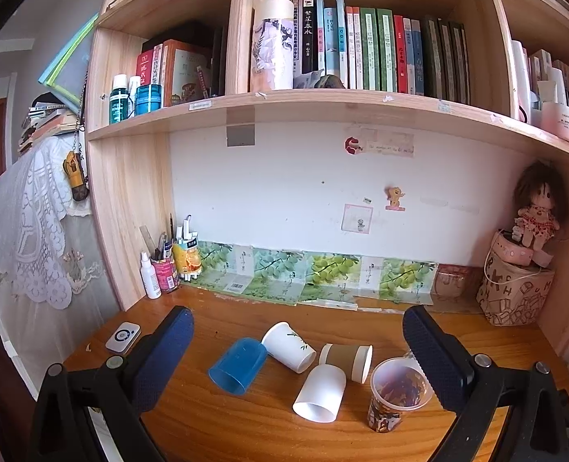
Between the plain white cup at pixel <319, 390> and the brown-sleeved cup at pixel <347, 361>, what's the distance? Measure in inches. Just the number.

3.1

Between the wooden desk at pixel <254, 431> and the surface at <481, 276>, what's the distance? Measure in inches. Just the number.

27.0

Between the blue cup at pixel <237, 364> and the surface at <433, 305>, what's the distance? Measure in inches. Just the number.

20.1

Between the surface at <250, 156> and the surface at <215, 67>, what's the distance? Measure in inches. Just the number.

10.1

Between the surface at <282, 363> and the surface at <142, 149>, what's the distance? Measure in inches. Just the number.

24.1

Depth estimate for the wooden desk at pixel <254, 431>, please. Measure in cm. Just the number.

28.8

